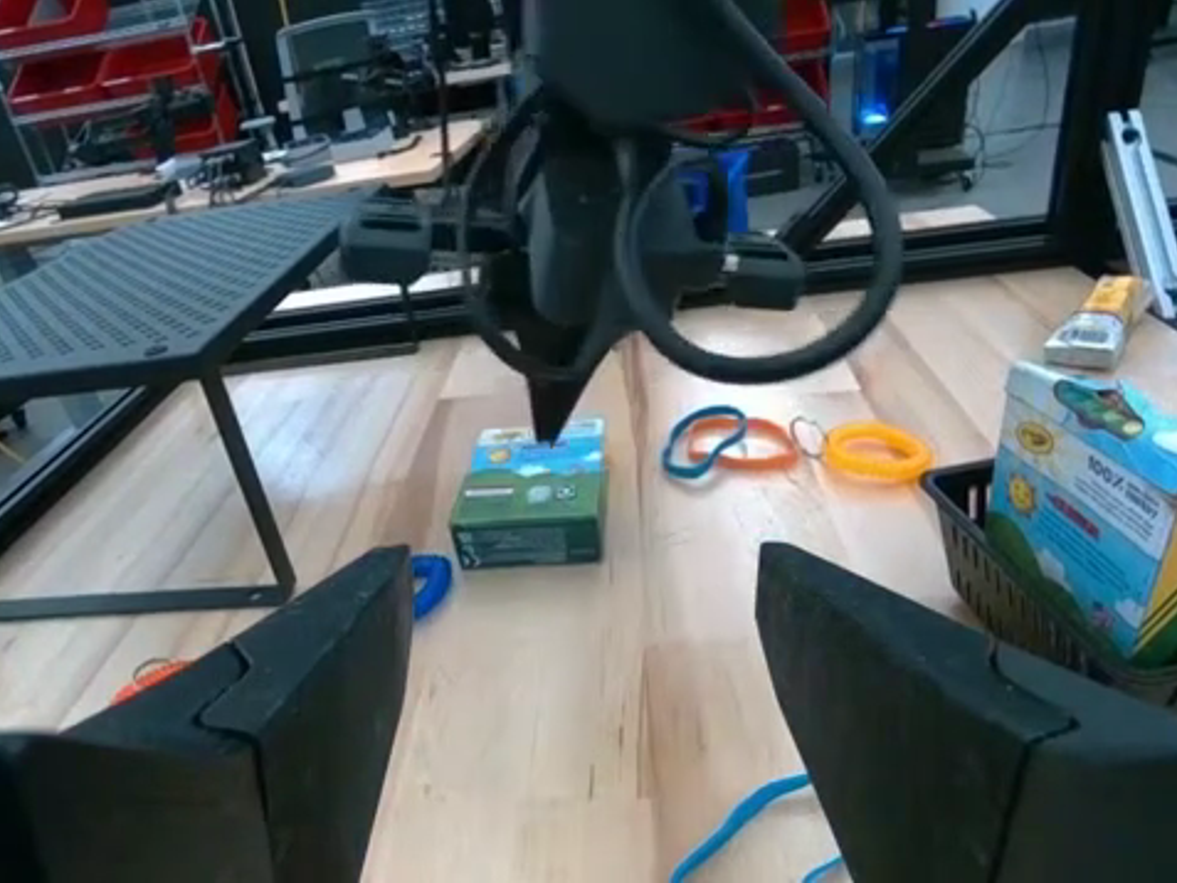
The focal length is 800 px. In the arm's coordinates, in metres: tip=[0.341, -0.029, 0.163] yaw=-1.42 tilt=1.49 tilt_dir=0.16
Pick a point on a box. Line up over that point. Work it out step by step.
Box: at (1128, 501)
Spot straight below the gripper: below the image
Offset right in the image: about 0.155 m
Offset up in the image: about 0.109 m
Image right, in the arm's axes = (cos(yaw), sin(yaw)) = (cos(-1.42), sin(-1.42)) = (0.150, -0.989)
Image up, in the arm's axes = (-sin(yaw), cos(yaw)) = (0.989, 0.150)
Move = offset right * image right + offset up * image up = 0.155 * (0.150, -0.989) + 0.109 * (0.989, 0.150) = (0.131, -0.137) m
Target = tip + move = (0.341, -0.029) + (0.131, -0.137) = (0.472, -0.166) m
Length of the move = sqrt(0.131^2 + (-0.137)^2) = 0.190 m
Lined up already (within 0.02 m)? 0.190 >= 0.02, so no
